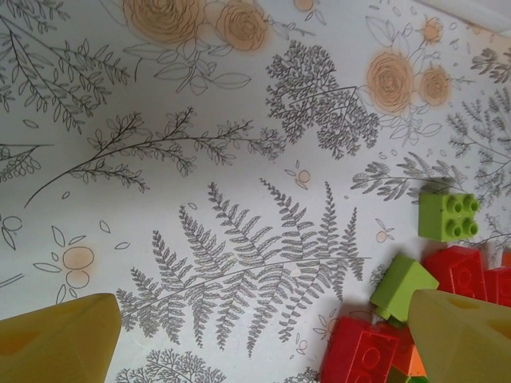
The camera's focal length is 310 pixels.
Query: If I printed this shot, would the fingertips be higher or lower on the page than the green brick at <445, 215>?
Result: The fingertips are lower in the shot.
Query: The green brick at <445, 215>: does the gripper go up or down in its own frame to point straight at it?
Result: It's down in the gripper's frame.
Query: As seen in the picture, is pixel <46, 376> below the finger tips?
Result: Yes.
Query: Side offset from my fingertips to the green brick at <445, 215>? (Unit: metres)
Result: Looks like 0.124 meters to the right.
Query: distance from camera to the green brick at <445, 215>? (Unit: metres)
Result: Maybe 0.207 meters.
